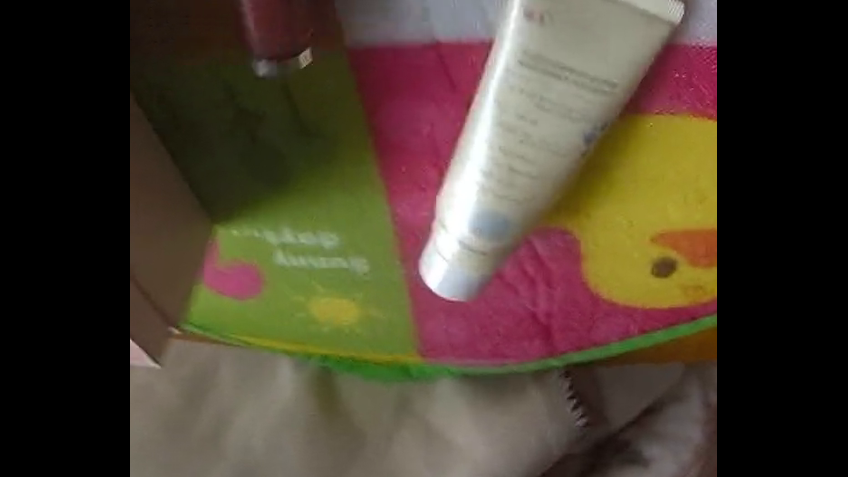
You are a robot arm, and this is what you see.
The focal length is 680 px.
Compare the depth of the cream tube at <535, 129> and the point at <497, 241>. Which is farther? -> the point at <497, 241>
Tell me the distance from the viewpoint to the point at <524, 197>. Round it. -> approximately 8 inches
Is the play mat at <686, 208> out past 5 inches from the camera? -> yes
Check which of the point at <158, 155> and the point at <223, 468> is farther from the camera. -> the point at <223, 468>
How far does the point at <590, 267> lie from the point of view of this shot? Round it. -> approximately 11 inches
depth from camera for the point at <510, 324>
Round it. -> approximately 12 inches
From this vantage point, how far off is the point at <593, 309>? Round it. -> approximately 12 inches
